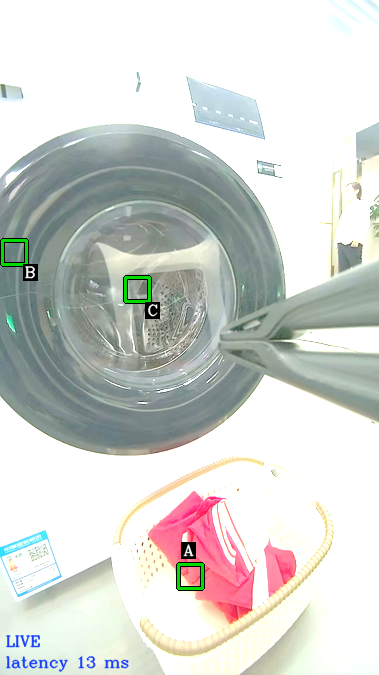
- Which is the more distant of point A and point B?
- Point A
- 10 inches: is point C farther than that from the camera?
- Yes
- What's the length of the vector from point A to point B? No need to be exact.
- Roughly 20 inches
